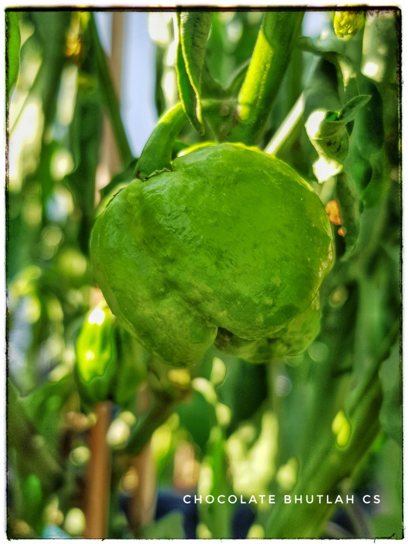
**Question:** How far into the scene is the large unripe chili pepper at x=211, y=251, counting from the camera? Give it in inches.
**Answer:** 6.3

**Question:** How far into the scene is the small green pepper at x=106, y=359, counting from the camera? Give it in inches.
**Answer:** 8.1

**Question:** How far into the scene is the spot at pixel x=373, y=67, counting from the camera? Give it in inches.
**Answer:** 8.1

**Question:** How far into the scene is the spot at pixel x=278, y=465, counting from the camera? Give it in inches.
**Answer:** 9.6

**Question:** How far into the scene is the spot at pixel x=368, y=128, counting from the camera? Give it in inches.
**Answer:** 7.8

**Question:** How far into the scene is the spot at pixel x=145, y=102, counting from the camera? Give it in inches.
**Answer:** 9.3

